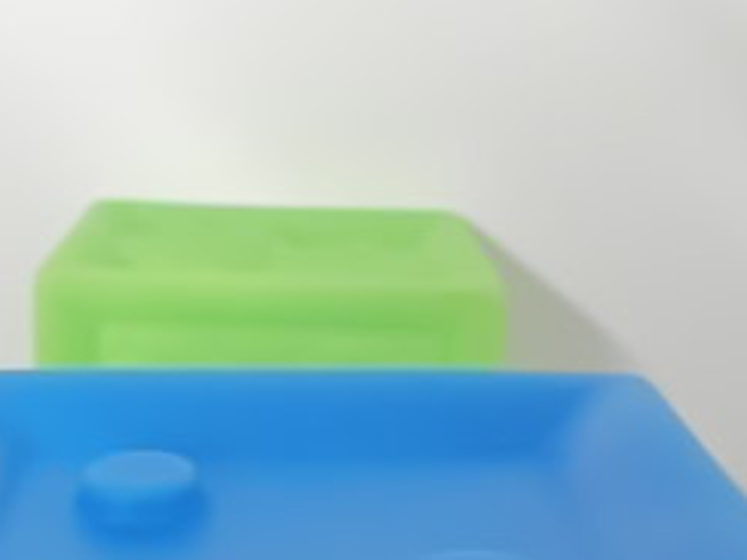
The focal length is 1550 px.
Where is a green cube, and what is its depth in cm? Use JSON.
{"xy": [151, 280], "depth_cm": 17.7}
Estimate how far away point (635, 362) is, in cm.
22.9
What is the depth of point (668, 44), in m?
0.22
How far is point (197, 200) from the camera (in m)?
0.22
